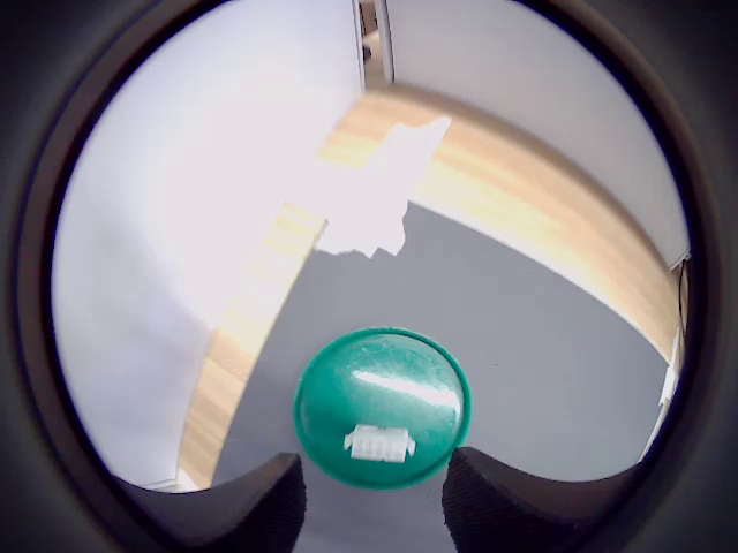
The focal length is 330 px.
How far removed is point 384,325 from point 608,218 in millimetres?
185

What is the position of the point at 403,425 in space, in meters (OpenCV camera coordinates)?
(0.015, 0.067, 0.144)

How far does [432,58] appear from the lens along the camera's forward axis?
0.159 m

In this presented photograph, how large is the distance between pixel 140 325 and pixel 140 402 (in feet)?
0.151

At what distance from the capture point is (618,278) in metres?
0.153

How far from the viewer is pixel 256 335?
16.4 centimetres

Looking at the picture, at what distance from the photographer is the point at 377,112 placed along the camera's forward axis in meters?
0.197

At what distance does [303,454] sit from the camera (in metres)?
0.146

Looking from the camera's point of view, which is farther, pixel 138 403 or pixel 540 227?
pixel 540 227

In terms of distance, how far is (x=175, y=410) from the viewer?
14.0cm

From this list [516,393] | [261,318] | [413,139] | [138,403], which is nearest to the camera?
[138,403]

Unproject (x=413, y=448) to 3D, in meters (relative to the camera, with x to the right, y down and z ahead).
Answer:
(0.020, 0.080, 0.140)

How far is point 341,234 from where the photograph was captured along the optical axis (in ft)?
0.570

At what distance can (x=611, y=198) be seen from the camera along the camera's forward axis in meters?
0.169

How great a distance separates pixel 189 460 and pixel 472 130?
301mm

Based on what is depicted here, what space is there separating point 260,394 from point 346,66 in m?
0.209

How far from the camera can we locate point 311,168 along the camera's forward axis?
0.615 feet

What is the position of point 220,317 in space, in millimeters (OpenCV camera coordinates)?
(-86, 18, 167)

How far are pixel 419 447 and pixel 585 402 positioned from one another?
0.353 feet

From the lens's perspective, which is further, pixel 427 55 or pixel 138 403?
pixel 427 55

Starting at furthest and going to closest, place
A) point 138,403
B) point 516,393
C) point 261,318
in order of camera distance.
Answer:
point 261,318 → point 516,393 → point 138,403

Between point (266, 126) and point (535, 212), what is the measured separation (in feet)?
0.522
